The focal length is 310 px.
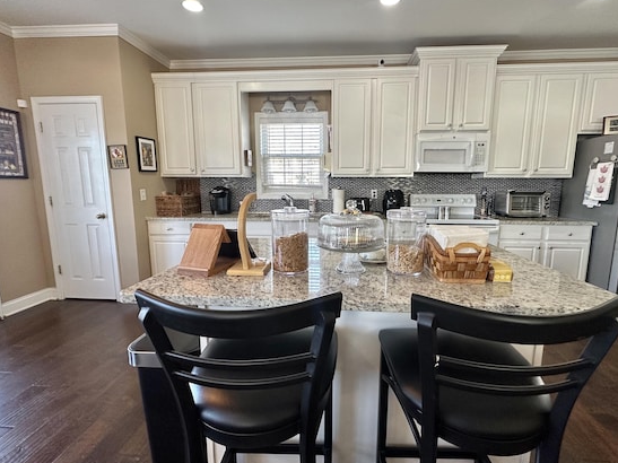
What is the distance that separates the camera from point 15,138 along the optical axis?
3.16 metres

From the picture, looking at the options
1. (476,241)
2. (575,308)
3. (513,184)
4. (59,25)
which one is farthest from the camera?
(513,184)

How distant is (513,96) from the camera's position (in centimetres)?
322

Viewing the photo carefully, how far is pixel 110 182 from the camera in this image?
327 centimetres

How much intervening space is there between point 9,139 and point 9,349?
197cm

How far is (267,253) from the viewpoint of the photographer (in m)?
1.53

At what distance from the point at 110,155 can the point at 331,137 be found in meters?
2.32

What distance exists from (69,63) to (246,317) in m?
3.83

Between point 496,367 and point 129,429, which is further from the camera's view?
point 129,429

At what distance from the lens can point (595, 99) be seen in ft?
10.2

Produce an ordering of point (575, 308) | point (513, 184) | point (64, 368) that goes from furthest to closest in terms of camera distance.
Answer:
point (513, 184)
point (64, 368)
point (575, 308)

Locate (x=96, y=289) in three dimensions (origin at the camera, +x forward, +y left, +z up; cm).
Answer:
(348, 229, -63)

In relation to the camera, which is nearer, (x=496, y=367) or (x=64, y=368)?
(x=496, y=367)

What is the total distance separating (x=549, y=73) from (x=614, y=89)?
2.20 ft

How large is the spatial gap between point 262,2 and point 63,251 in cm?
321

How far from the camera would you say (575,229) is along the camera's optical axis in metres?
3.12

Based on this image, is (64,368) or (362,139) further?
(362,139)

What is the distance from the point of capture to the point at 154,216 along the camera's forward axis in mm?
3628

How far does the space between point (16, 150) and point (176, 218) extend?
1.58 m

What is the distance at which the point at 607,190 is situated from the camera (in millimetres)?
2836

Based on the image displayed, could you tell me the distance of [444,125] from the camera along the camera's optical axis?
3.29m

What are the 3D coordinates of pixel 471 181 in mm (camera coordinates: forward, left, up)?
(3652, -1974, 610)

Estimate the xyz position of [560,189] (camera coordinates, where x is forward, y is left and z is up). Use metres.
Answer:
(3.56, -3.02, 0.51)
